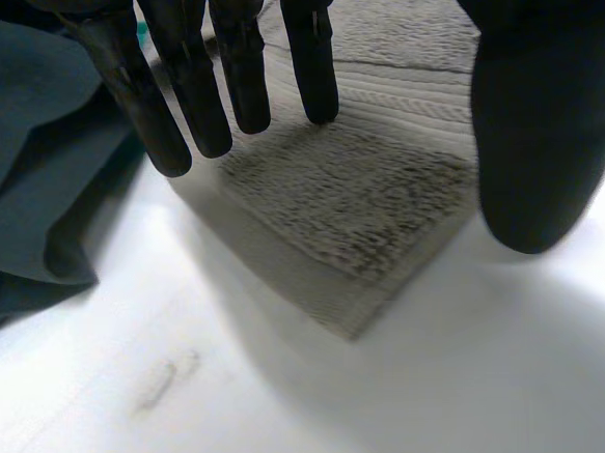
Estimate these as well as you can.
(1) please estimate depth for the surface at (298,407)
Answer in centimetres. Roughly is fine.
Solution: 10 centimetres
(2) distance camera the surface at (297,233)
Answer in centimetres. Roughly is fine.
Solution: 14 centimetres
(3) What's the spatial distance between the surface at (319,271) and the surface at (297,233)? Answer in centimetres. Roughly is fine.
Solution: 2 centimetres
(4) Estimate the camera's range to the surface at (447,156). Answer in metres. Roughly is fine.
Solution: 0.14 metres
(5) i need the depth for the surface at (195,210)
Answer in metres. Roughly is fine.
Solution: 0.18 metres
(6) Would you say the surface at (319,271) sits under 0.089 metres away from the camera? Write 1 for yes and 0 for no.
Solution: 0
